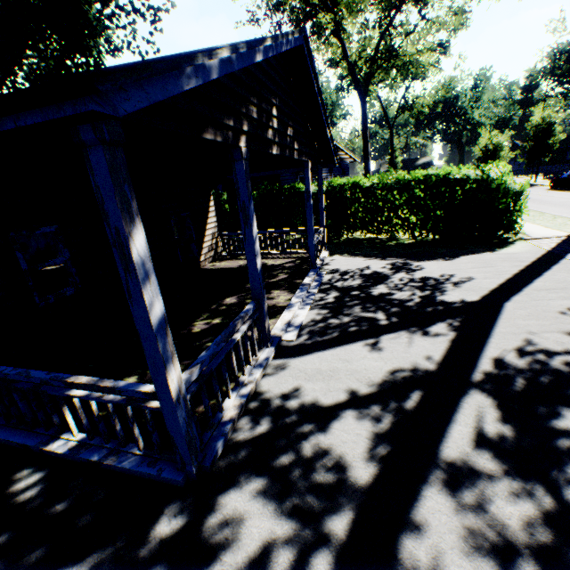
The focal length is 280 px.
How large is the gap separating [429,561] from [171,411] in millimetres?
2590

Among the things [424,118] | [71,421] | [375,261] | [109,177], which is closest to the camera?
[109,177]

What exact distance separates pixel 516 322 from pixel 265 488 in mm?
5629

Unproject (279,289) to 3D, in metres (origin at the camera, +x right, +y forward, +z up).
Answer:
(-0.17, 8.45, -0.15)

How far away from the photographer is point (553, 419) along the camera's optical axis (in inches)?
137

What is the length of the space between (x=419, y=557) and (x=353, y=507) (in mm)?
619

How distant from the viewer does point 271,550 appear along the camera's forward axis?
2527 mm

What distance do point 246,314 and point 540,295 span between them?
22.8ft

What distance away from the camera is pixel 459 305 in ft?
21.7

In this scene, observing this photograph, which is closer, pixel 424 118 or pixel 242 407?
pixel 242 407

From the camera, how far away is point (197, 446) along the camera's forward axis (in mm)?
3154

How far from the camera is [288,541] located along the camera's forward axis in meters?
2.58

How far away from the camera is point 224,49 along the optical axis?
249 cm

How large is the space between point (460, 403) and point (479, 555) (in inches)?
72.1

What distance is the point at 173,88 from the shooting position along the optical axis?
198 cm

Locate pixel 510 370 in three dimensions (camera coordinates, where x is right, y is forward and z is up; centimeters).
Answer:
(347, 438, -132)

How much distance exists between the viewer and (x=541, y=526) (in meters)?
2.50

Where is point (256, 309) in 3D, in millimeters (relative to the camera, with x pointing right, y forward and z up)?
(-518, 5098, -438)

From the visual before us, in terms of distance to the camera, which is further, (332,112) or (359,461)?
(332,112)

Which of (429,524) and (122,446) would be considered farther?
(122,446)

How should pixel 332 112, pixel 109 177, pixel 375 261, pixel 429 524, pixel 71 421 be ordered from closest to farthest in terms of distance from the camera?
pixel 109 177 < pixel 429 524 < pixel 71 421 < pixel 375 261 < pixel 332 112

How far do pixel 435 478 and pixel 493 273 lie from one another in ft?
23.9

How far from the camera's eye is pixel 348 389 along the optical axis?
4348mm
